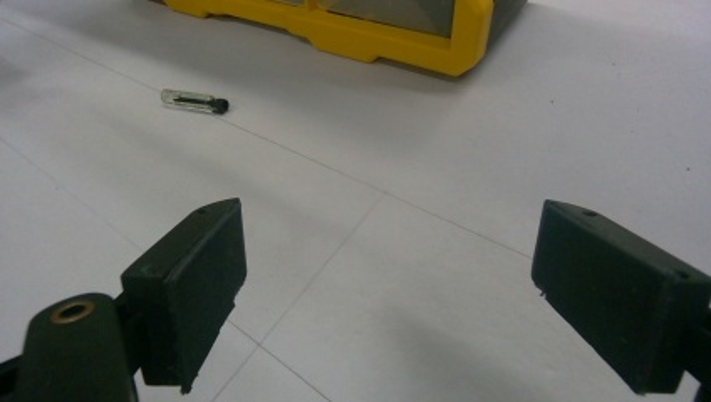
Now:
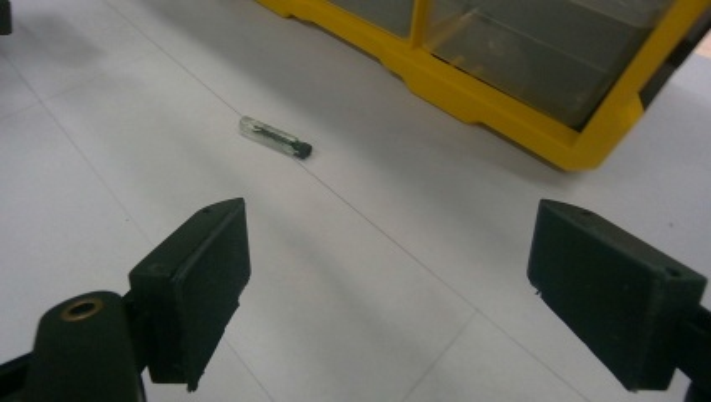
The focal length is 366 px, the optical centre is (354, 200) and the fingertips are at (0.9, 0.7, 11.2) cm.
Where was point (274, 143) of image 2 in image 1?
[194, 107]
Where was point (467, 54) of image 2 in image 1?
[358, 6]
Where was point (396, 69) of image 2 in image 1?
[301, 32]
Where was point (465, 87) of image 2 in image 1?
[359, 28]
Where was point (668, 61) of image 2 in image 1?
out of view
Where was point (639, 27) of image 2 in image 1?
out of view
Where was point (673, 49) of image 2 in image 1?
out of view
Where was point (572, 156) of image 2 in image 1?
[453, 58]
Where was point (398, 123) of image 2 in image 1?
[308, 74]
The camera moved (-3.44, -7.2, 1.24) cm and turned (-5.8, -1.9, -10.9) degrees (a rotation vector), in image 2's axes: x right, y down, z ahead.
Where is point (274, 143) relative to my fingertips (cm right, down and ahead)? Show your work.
Match in image 1: (194, 107)
Lens distortion: small
Corrected for the turn = (194, 107) rotated by (5.8, 1.9, 10.9) degrees = (227, 40)
Disparity in y = 40 − 143 = -103 px
Pixels from centre = 40 − 200 = -160 px
Depth = (focal length × move down − pixels from centre × move ahead) ÷ disparity = (366 × (-7.2) − (-160) × 1.24) ÷ (-103) = (-2635.2 − (-198.4)) ÷ (-103) = -2436.8 ÷ (-103) = 23.7 cm
Right of the camera = (x − centre x) × depth ÷ focal length = (274 − 354) × 23.7 ÷ 366 = -5.2 cm
Down from the camera = (y − centre y) × depth ÷ focal length = (143 − 200) × 23.7 ÷ 366 = -3.7 cm
From the fingertips = (right, down, depth) − fingertips = (-5.2, -3.7, 23.7) − (0.9, 0.7, 11.2) = (-6.1, -4.4, 12.5) cm
Is that point where the fingertips would close? no
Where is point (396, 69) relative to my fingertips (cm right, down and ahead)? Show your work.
Match in image 1: (301, 32)
Lens distortion: small
Corrected for the turn = (301, 32) rotated by (5.8, 1.9, 10.9) degrees = (349, -21)
Disparity in y = -21 − 69 = -90 px
Pixels from centre = -21 − 200 = -221 px
Depth = (focal length × move down − pixels from centre × move ahead) ÷ disparity = (366 × (-7.2) − (-221) × 1.24) ÷ (-90) = (-2635.2 − (-274.04)) ÷ (-90) = -2361.16 ÷ (-90) = 26.2 cm
Right of the camera = (x − centre x) × depth ÷ focal length = (396 − 354) × 26.2 ÷ 366 = 3.0 cm
Down from the camera = (y − centre y) × depth ÷ focal length = (69 − 200) × 26.2 ÷ 366 = -9.4 cm
From the fingertips = (right, down, depth) − fingertips = (3.0, -9.4, 26.2) − (0.9, 0.7, 11.2) = (2.1, -10.1, 15.0) cm
Is that point where the fingertips would close? no
